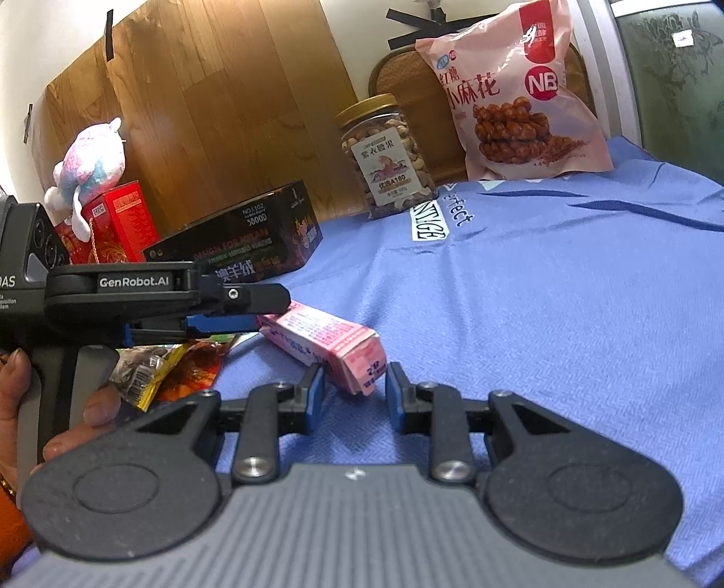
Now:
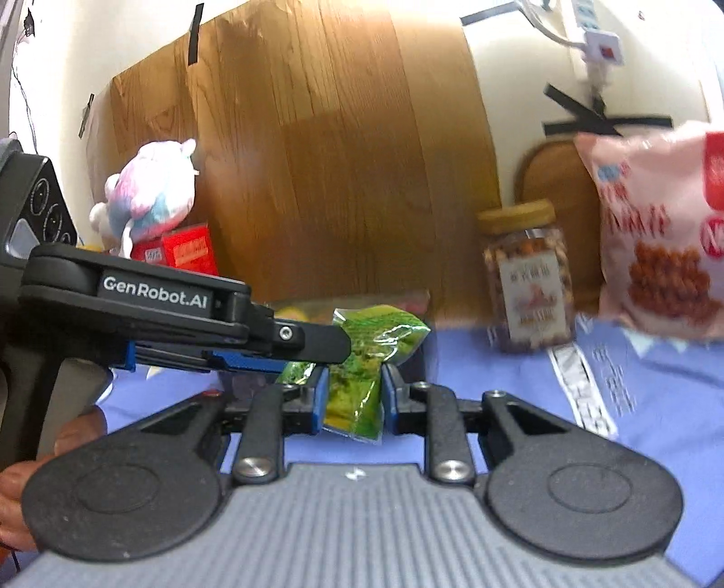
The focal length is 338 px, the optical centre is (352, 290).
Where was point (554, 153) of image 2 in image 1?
[399, 60]
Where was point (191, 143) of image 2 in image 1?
[117, 120]
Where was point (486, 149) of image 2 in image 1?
[339, 70]
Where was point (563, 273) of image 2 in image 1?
[407, 143]
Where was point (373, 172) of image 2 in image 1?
[255, 108]
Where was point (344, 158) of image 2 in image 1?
[232, 102]
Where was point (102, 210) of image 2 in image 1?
[53, 191]
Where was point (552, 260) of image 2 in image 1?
[394, 134]
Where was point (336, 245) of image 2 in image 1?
[237, 172]
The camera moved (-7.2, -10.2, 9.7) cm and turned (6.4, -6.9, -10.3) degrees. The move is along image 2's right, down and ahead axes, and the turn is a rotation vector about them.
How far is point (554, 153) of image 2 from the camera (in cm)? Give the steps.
In image 1: (399, 60)
Lens distortion: too large to triangulate
Depth by eye ≈ 33.7 cm
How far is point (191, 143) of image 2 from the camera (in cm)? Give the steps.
In image 1: (117, 120)
Lens distortion: too large to triangulate
Depth by eye ≈ 42.2 cm
